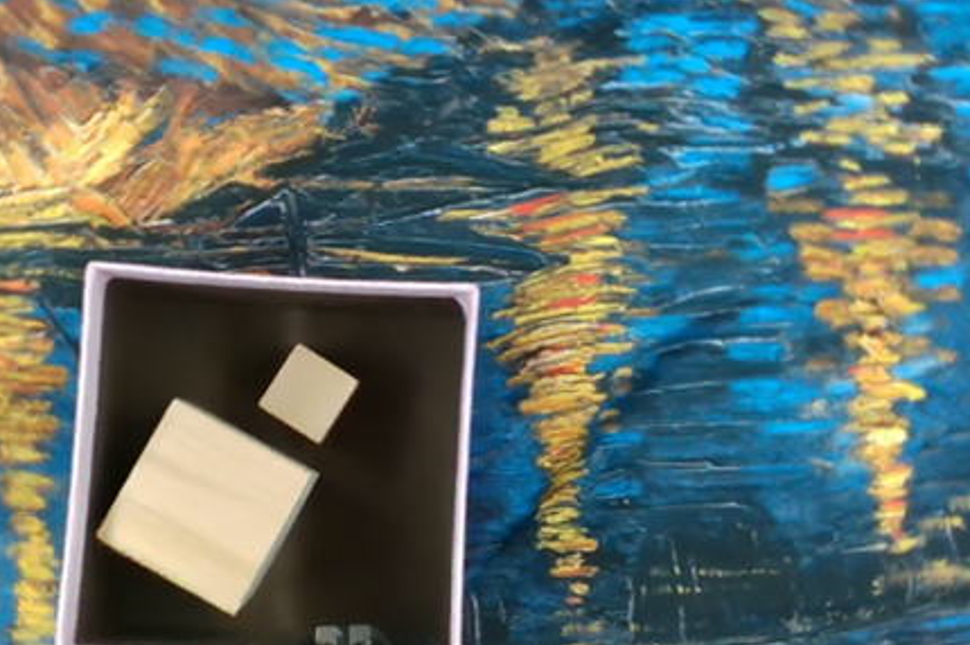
A string stretched from the small cube at 310,391 to the larger tan wooden block at 215,490 would measure 5.9 centimetres.
From the viewpoint of this photo, the small cube at 310,391 is 41.8 centimetres away.
Measured across, the small cube at 310,391 comes to 3.1 centimetres.
A gripper closing on the larger tan wooden block at 215,490 needs an opening of about 6.2 centimetres.
